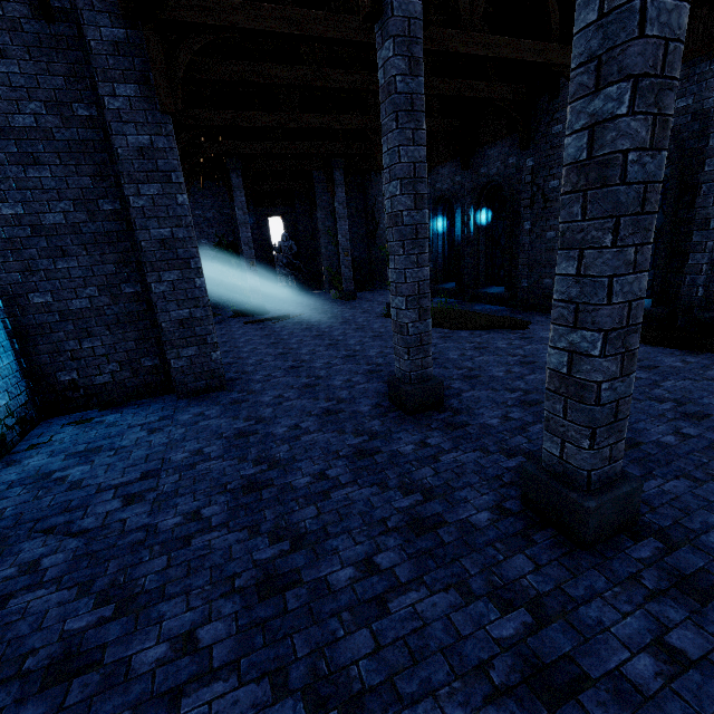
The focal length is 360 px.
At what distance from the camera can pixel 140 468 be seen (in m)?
5.13

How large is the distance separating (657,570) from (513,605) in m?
1.26

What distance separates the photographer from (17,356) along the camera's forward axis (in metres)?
6.68

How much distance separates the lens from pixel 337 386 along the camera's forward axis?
7.46 metres

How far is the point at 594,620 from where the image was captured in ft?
8.45

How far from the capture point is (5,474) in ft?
17.3

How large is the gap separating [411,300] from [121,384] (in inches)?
249

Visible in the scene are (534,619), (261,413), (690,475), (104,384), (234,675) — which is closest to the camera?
(234,675)

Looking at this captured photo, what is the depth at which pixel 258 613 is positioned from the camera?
2861mm

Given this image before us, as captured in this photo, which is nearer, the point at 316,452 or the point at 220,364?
the point at 316,452

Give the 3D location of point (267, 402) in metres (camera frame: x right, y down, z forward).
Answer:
(-1.76, 0.89, 7.00)

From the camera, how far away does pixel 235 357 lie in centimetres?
1040

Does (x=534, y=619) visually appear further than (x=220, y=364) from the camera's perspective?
No

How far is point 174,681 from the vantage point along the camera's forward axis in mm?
2447

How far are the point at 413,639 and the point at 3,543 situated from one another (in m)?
4.44

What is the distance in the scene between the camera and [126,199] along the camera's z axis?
641 cm

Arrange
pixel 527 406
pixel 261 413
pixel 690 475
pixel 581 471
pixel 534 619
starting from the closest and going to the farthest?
pixel 534 619, pixel 581 471, pixel 690 475, pixel 527 406, pixel 261 413

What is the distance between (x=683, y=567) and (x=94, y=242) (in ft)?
30.9

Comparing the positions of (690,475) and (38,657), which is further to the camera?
(690,475)

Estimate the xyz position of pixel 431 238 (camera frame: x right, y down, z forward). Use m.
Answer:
(3.64, -5.83, 17.52)

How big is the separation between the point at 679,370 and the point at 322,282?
21761mm

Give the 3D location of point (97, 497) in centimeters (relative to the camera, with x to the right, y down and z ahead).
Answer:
(-332, 179, 457)

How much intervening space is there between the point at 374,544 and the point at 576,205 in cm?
336
